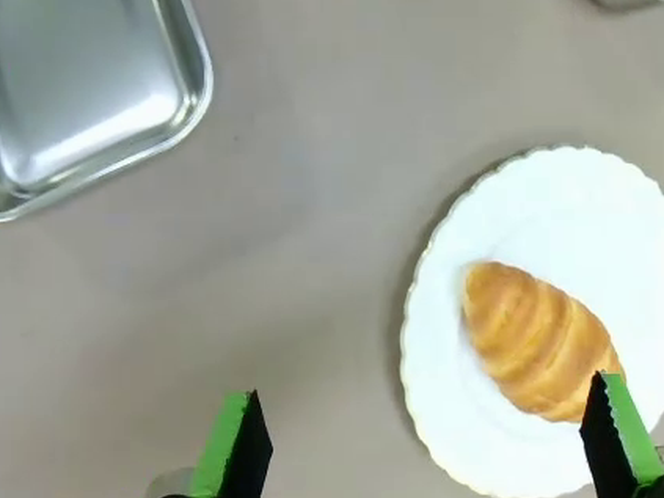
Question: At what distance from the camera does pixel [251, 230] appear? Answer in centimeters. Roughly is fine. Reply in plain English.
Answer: The estimated depth of pixel [251, 230] from the camera is 28 centimetres.

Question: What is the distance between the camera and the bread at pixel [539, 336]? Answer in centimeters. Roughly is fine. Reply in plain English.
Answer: The range from the camera to the bread at pixel [539, 336] is 29 centimetres.

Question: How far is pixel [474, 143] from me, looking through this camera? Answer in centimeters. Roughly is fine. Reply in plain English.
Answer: Pixel [474, 143] lies at roughly 31 centimetres from the camera.

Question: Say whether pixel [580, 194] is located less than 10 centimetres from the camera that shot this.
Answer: nope

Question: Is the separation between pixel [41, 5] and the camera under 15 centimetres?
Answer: nope

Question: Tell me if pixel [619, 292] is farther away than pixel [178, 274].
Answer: yep

